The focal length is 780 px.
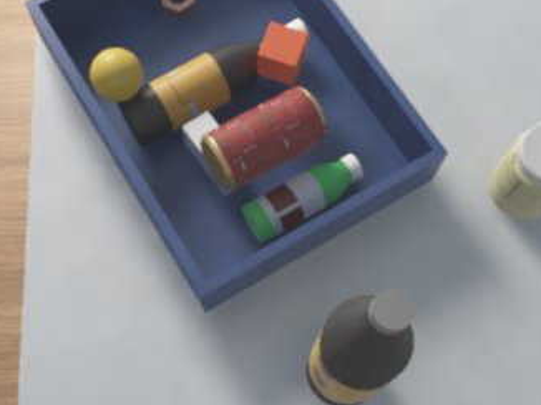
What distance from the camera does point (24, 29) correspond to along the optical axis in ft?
5.58

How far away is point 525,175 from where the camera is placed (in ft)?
2.66

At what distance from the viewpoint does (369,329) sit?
0.57 meters

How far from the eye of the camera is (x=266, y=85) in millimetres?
938

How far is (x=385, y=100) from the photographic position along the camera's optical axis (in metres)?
0.88

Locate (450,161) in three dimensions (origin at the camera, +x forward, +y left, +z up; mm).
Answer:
(914, -207, 46)

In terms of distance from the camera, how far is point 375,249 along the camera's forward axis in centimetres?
87.4

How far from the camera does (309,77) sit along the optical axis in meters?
0.94

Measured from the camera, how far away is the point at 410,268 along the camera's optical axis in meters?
0.87

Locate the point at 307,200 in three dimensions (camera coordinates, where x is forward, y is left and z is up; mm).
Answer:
(843, -40, 2)

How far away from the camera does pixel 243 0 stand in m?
0.98

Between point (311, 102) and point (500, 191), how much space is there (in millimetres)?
233

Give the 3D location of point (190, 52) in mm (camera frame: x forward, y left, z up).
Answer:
(951, 97, 181)

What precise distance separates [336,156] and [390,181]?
0.10 metres
